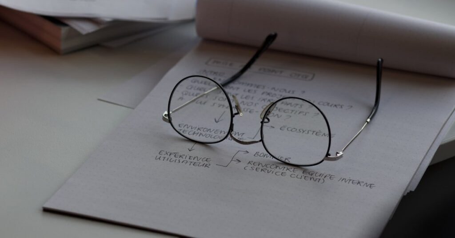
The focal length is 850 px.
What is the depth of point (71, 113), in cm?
63.0
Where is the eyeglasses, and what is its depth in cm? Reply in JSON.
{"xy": [279, 119], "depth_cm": 62.9}
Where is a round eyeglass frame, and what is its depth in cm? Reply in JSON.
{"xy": [261, 121], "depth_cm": 59.6}
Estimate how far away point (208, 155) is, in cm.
58.9
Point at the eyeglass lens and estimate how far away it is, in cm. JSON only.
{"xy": [296, 132], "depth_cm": 61.6}
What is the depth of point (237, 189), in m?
0.556
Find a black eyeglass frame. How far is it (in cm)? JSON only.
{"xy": [269, 109], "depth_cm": 59.8}
